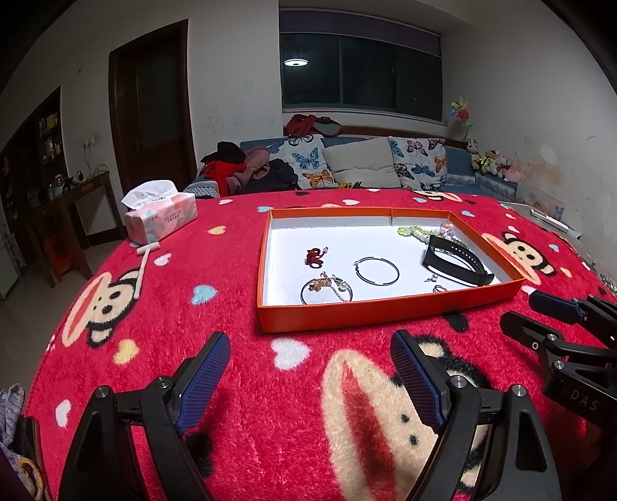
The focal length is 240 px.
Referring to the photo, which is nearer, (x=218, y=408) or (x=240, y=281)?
(x=218, y=408)

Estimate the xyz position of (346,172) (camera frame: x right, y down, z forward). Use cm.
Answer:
(28.5, -72.9, 168.7)

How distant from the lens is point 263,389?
14.9cm

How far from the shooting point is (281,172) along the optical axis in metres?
1.441

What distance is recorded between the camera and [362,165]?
169.9 cm

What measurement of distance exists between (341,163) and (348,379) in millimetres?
1785

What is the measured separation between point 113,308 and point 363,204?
439 mm

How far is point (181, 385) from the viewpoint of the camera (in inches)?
2.74

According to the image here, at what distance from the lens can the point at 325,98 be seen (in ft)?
6.980

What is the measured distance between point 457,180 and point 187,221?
2339mm

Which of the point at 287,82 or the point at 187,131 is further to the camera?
the point at 287,82

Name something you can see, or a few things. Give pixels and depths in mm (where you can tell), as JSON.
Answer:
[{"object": "shallow orange cardboard tray", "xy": [386, 314], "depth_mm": 188}, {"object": "red plush cartoon-monkey blanket", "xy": [154, 308], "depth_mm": 214}, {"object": "thin silver hoop", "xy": [377, 271]}]

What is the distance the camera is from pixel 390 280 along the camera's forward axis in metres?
0.243

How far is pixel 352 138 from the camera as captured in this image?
171.7 cm

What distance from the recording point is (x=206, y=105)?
1.487m

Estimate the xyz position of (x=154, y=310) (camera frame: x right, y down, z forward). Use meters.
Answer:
(-0.166, 0.044, 0.212)

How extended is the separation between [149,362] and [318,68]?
286.9 cm

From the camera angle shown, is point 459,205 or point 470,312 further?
point 459,205
